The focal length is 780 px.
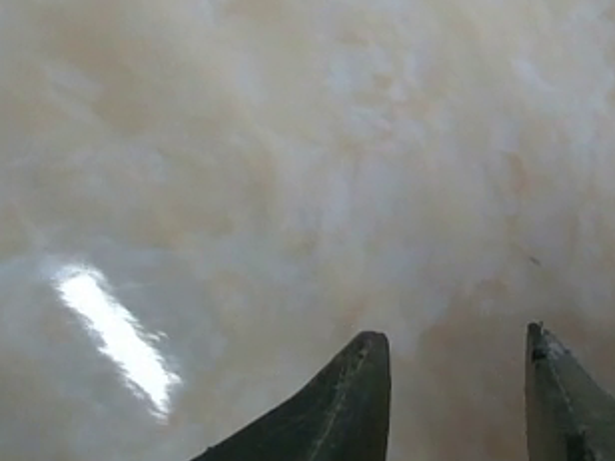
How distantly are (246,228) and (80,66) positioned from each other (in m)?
0.06

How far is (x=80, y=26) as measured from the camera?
22.8cm

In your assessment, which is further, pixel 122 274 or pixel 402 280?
pixel 402 280

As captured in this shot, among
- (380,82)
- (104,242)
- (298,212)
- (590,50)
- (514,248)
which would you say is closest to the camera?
(104,242)

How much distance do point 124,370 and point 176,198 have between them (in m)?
0.05

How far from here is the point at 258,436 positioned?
3.75 inches

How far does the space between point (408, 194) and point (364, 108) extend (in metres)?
0.04

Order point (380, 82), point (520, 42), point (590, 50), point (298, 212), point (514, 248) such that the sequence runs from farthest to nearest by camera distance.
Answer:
point (590, 50), point (520, 42), point (514, 248), point (380, 82), point (298, 212)

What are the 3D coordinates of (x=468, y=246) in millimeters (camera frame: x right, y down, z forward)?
(62, 6, 296)

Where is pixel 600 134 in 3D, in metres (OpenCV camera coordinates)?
(0.143, -0.047, 0.367)

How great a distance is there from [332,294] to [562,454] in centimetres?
17.1

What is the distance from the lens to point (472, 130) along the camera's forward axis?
0.31 m

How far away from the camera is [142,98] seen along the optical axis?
0.767 ft

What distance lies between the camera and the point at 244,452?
0.09 metres

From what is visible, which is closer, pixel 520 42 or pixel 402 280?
pixel 402 280

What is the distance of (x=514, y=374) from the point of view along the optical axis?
0.970ft

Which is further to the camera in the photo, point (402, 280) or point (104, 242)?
point (402, 280)

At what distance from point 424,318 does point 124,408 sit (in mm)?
110

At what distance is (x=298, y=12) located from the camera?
27.3 cm

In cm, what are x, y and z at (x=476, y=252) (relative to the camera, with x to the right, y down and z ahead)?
(6.6, 0.9, 29.8)

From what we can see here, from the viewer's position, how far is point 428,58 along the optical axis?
30.6 cm

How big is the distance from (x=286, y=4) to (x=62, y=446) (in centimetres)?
15.6

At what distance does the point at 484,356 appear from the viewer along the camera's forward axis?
0.29m
